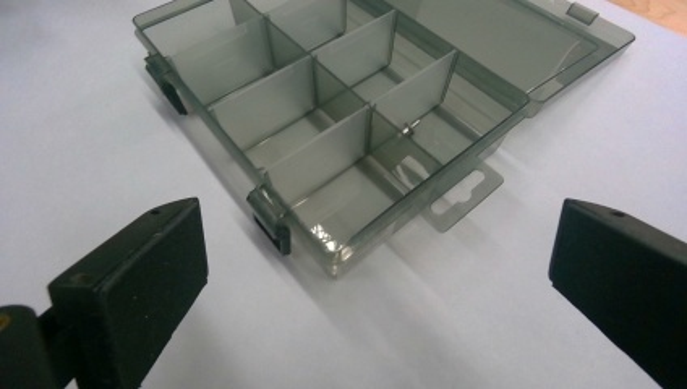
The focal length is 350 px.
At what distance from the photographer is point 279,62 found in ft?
0.77

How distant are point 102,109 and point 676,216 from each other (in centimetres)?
34.4

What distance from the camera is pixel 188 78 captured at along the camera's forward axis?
0.20 meters

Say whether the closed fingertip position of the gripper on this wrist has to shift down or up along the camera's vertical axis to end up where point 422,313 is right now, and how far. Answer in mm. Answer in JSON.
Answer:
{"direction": "down", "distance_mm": 49}

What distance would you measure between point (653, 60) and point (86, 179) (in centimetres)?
37.8

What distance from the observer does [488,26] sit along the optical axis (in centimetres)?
26.6

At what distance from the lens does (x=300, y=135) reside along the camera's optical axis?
21.4cm

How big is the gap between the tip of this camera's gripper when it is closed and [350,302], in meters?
0.07

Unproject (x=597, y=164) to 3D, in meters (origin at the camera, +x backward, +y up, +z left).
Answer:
(-0.203, 0.017, -0.148)

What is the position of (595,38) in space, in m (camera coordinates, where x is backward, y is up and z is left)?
(-0.253, 0.113, -0.183)

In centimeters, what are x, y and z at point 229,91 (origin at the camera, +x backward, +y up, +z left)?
(-23.0, 6.7, 7.4)

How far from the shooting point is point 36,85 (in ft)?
0.79

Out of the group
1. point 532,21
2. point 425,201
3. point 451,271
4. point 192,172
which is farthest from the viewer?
point 532,21

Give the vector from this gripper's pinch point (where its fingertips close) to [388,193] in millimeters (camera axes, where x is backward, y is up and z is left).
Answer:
(-80, 7, -16)

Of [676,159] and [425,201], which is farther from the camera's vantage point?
[676,159]

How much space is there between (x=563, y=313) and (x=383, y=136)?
118mm

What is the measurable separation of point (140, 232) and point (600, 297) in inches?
3.98

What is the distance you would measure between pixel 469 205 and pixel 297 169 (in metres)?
0.08

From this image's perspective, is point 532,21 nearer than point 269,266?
No

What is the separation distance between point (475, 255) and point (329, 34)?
0.598ft

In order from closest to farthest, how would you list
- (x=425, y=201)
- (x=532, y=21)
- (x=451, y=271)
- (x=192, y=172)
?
(x=425, y=201) < (x=451, y=271) < (x=192, y=172) < (x=532, y=21)

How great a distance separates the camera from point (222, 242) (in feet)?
0.59

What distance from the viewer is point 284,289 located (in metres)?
0.17

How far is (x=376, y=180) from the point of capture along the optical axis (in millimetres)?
197

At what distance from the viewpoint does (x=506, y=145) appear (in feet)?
0.69

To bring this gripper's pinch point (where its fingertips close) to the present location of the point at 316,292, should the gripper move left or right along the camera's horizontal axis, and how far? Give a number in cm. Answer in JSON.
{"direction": "left", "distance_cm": 2.1}

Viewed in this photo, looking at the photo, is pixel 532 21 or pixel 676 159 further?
pixel 532 21
